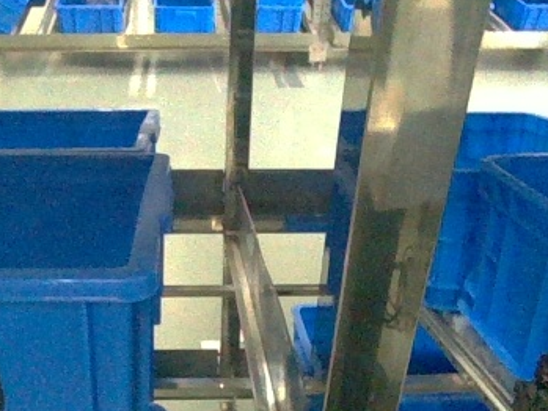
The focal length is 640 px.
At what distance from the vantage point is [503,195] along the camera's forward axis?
1.926 feet

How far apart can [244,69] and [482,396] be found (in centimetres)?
57.8

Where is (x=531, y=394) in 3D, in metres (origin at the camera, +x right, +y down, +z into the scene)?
(0.041, 0.030, 0.104)

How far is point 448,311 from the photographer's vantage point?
0.702 metres

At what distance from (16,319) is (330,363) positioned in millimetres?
188

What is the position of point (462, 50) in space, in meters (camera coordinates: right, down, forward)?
(0.066, -0.054, 0.232)

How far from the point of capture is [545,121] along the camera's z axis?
105.2cm

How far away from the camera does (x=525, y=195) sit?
0.553 metres

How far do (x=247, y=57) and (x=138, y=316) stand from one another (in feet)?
2.108

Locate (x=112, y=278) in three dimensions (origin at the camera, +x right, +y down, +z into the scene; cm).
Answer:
(-9.3, 4.2, 35.8)

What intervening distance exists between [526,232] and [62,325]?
0.385 m

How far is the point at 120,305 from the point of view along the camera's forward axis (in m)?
0.373

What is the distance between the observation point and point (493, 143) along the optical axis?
1.111 metres

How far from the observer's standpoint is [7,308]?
0.359 m

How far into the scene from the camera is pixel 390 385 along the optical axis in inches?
12.25

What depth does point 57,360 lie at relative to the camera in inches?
14.81

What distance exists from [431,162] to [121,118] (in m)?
0.798

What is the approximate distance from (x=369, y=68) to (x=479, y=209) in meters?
0.432
